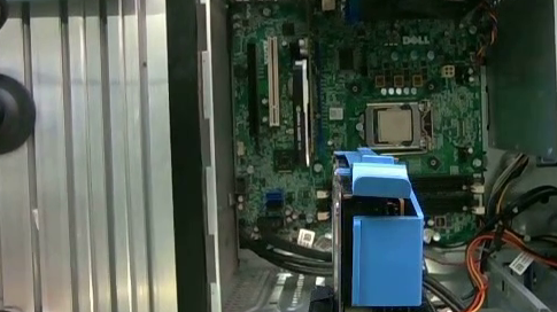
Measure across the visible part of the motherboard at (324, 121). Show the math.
Physical span ≈ 24.1 cm
Endpoints: (235, 124), (481, 117)
Apparent span = sqrt((481 - 235)^2 + (124 - 117)^2) = 246 px
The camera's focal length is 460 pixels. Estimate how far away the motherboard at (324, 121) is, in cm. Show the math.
Distance = focal length * physical span / apparent span = 460 * 24.1 / 246 = 45.1 cm
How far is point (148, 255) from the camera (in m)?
0.462
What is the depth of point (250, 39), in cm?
44.3
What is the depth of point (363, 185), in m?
0.119
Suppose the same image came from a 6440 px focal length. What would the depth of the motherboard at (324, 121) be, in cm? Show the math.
Distance = focal length * physical span / apparent span = 6440 * 24.1 / 246 = 630.9 cm
